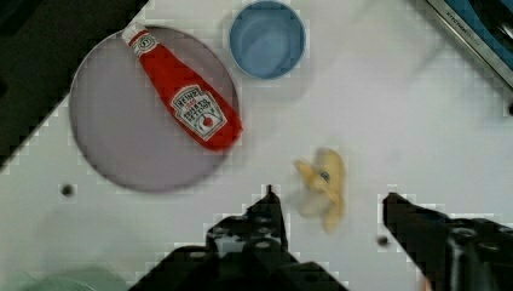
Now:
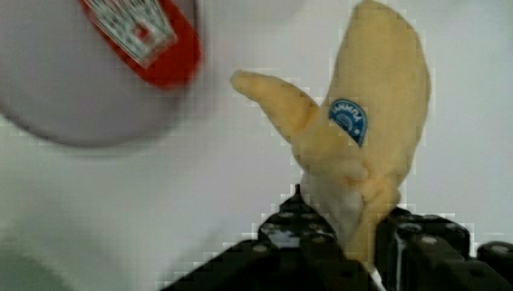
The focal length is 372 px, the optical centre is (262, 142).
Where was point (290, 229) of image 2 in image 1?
on the gripper
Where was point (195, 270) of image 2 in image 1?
on the gripper
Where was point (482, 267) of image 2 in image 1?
on the gripper
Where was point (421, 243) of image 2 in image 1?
on the gripper
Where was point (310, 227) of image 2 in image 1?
on the gripper
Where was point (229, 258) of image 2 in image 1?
on the gripper
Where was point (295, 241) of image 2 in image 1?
on the gripper
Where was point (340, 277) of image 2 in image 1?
on the gripper
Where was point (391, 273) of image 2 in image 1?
on the gripper
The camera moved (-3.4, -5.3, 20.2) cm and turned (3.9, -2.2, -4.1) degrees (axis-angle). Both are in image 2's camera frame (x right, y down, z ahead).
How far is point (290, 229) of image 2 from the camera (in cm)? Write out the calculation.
Same point in image 1: it moves with the camera, so can't triangulate
Estimated depth ≈ 12.5 cm
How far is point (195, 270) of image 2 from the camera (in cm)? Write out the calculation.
Same point in image 1: it moves with the camera, so can't triangulate
Estimated depth ≈ 9.8 cm
